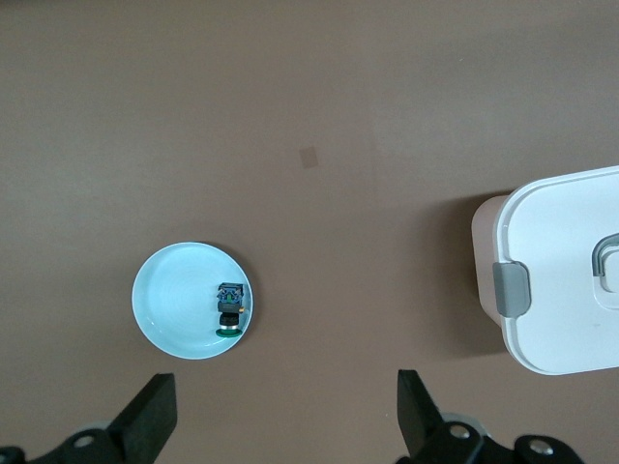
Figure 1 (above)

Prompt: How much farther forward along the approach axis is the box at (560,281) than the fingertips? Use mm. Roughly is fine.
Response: 259 mm

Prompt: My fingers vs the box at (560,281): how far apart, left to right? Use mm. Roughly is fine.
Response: right: 292 mm

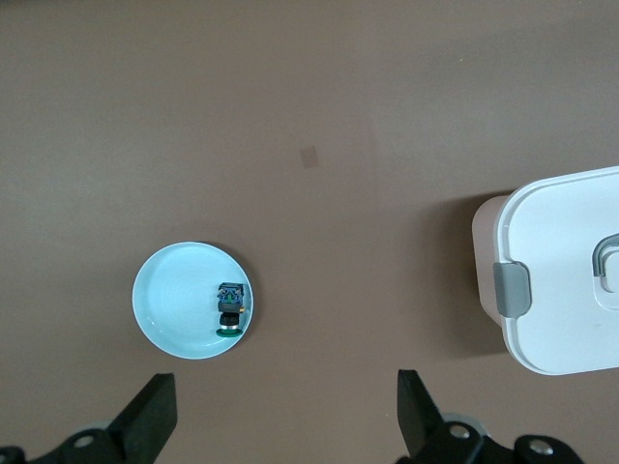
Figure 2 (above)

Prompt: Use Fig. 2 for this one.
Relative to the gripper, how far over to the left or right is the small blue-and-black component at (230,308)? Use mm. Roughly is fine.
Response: left: 112 mm

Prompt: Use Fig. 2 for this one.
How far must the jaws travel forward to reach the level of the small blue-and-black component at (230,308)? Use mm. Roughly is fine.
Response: 386 mm

